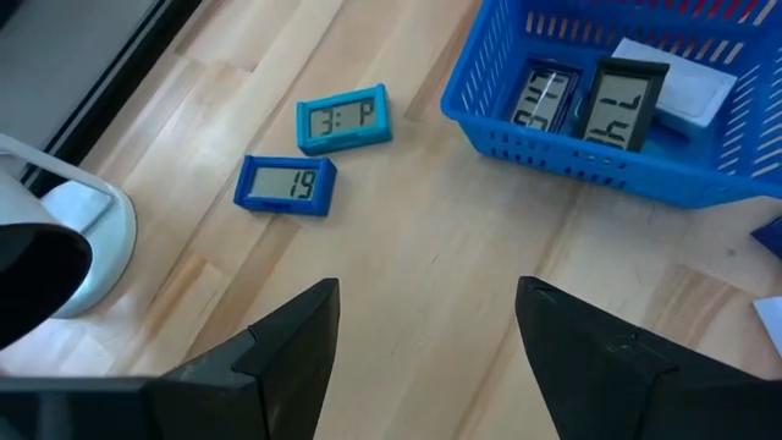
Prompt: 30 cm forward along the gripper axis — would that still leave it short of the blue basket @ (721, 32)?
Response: no

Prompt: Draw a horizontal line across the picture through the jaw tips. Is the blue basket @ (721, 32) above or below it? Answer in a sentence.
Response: In the picture, the blue basket @ (721, 32) is above the jaw tips.

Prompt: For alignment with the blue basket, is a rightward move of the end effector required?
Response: yes

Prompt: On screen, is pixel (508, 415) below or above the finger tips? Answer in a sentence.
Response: In the photo, pixel (508, 415) is below the finger tips.

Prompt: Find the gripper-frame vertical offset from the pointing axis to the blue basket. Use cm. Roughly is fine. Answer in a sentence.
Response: In the tool frame, the up-or-down offset from the tool line to the blue basket is 8 cm up.

